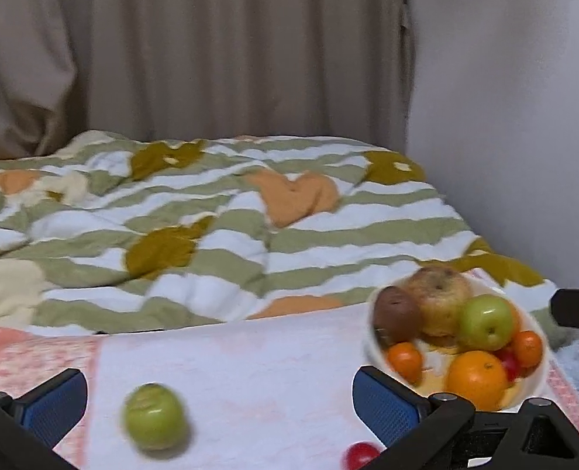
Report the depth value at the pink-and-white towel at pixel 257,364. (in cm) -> around 39.1 cm
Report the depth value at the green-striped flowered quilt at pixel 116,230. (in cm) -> around 85.9 cm
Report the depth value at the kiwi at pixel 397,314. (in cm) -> around 37.7 cm
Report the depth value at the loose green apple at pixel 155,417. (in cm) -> around 28.7 cm
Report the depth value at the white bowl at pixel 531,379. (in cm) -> around 36.3 cm
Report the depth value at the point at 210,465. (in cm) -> around 29.9 cm
